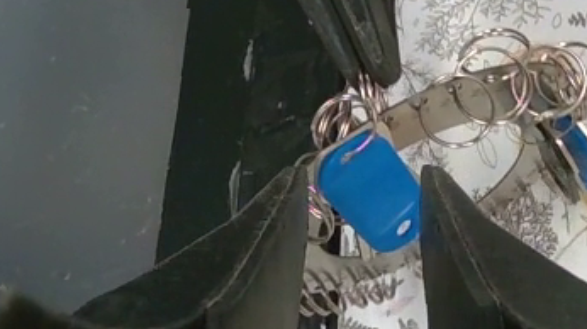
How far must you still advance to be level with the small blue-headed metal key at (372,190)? 1.1 cm
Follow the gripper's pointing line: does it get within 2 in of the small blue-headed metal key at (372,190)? yes
